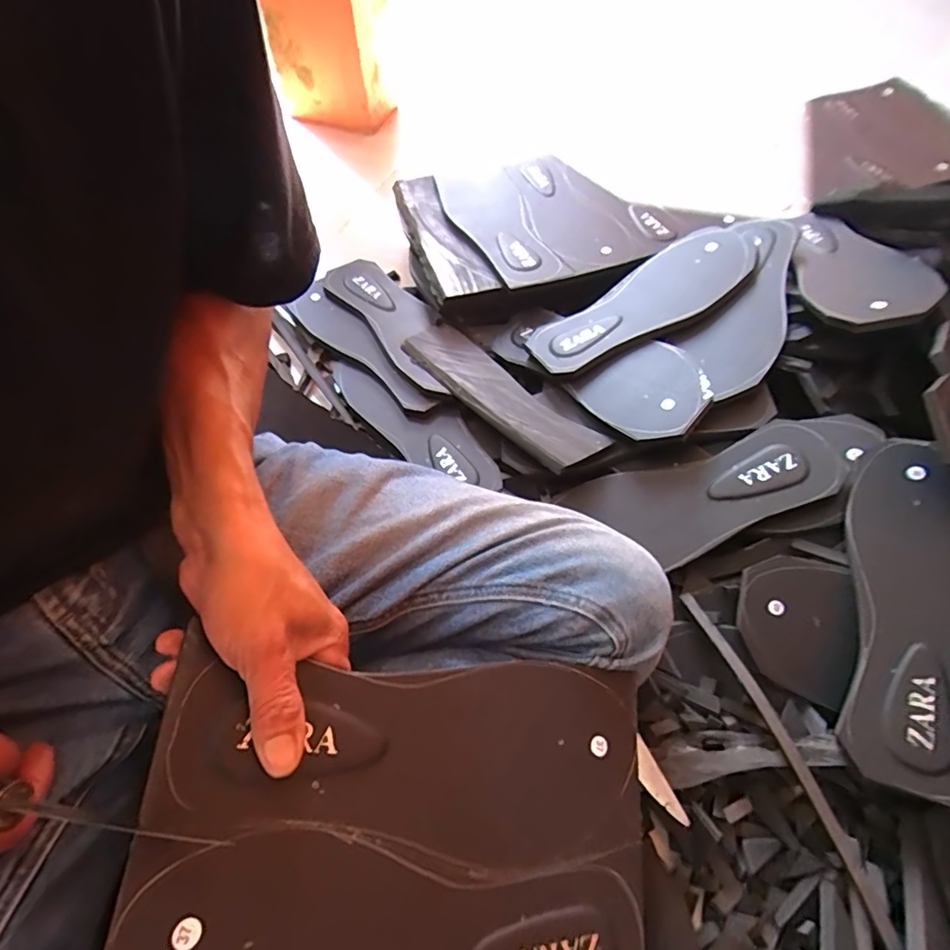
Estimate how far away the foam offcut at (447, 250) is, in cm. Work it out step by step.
Endpoints: (398, 181), (477, 303)
Physical size ≈ 18.2 cm
Size in pixels = sqrt((477 - 398)^2 + (303 - 181)^2) = 145 px
Focal length ≈ 520 px
Depth = focal length * physical size / size in pixels = 520 * 18.2 / 145 = 65.3 cm
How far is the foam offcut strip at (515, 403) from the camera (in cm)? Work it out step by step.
Endpoints: (408, 336), (585, 461)
Physical size ≈ 22.4 cm
Size in pixels = sqrt((585 - 408)^2 + (461 - 336)^2) = 217 px
Depth = focal length * physical size / size in pixels = 520 * 22.4 / 217 = 53.7 cm
